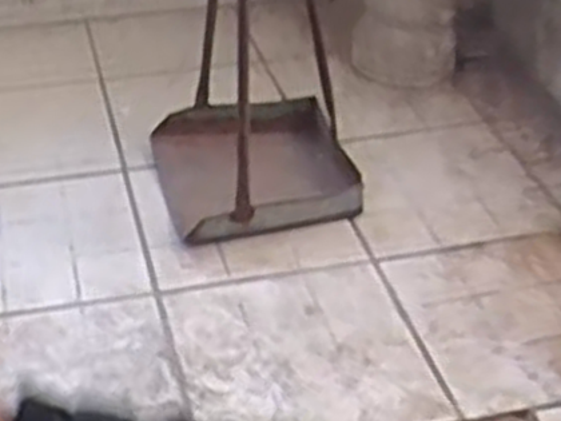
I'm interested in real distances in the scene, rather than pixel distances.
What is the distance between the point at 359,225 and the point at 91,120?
0.525 metres

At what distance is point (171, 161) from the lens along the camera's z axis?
165.4cm

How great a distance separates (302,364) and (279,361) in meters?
0.029

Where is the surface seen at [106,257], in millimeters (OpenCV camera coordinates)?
(-248, 67, 1472)

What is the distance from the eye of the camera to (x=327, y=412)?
1267 millimetres

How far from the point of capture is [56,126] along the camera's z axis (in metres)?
1.778

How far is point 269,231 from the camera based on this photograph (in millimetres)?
1530

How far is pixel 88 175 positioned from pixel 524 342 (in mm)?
715

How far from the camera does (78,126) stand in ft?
5.832

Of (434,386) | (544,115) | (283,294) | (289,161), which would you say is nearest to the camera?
(434,386)

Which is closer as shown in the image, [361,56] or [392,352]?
[392,352]

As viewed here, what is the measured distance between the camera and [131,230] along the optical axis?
4.988ft

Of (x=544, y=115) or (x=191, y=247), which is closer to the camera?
(x=191, y=247)

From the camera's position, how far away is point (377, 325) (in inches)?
54.56

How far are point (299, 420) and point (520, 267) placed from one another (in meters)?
0.439

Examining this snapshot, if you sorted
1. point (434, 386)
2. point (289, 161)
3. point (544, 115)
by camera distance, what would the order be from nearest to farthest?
point (434, 386) → point (289, 161) → point (544, 115)

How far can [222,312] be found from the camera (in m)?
1.397

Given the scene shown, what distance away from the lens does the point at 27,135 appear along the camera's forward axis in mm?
1762

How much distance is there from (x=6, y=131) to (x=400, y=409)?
878 mm

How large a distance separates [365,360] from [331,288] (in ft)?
0.493

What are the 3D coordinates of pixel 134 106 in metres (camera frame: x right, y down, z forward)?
(-0.256, -0.182, 1.807)

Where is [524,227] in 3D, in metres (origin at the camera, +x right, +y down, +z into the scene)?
(0.359, 0.025, 1.578)

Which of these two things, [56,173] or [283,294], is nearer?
[283,294]
